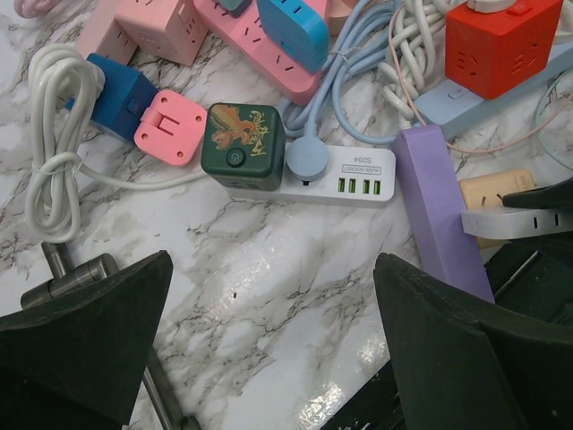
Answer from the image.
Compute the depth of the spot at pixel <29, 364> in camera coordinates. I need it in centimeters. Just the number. 6.7
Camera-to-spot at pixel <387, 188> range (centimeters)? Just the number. 30.9
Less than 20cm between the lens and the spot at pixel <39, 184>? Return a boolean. False
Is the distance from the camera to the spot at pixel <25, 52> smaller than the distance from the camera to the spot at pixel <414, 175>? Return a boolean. False
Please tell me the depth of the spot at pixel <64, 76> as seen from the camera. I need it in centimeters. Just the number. 25.0
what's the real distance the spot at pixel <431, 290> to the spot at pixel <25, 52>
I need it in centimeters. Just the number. 50.3
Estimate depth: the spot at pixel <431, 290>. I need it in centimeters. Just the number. 10.0
